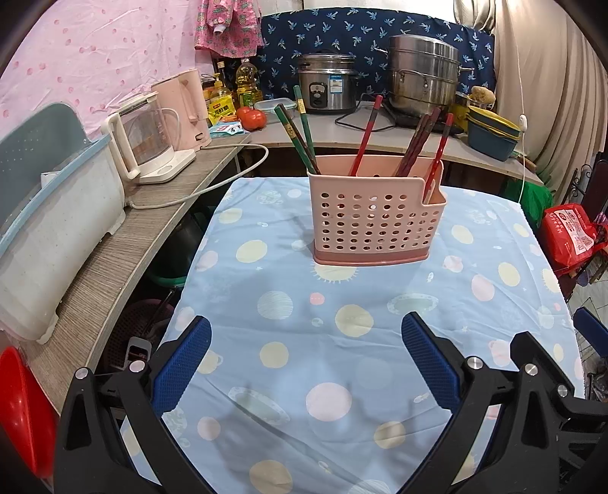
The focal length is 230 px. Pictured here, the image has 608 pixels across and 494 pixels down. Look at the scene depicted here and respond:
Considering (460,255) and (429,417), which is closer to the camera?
(429,417)

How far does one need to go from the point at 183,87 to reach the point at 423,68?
0.746 m

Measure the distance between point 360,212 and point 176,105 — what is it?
0.561m

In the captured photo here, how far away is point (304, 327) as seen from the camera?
0.279 metres

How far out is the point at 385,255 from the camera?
0.327 m

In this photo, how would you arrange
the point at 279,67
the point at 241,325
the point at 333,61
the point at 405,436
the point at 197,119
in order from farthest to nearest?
1. the point at 279,67
2. the point at 333,61
3. the point at 197,119
4. the point at 241,325
5. the point at 405,436

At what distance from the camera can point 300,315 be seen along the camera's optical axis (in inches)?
11.45

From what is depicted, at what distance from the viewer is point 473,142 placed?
603 millimetres

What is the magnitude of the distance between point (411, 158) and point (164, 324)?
24.36 inches

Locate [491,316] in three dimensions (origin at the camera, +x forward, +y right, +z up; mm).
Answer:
(246, 271, -101)

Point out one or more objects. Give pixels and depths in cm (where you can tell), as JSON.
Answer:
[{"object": "rice cooker", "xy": [326, 87], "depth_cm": 73.0}, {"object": "tomato", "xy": [250, 117], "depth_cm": 70.2}, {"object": "glass kettle", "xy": [146, 140]}, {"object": "dish rack", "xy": [49, 212]}, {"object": "steel steamer pot", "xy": [423, 76], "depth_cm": 55.2}, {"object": "pink kettle", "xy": [186, 110], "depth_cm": 49.1}]

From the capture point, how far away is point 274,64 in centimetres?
91.6

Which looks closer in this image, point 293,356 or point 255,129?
point 293,356

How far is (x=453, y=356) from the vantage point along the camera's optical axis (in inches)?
2.71

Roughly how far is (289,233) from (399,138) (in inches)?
20.01

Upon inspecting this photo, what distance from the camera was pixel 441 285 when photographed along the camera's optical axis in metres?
0.298

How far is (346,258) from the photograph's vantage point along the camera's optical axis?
13.29 inches

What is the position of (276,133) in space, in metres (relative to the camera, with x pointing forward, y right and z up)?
(0.696, -0.092, 0.369)
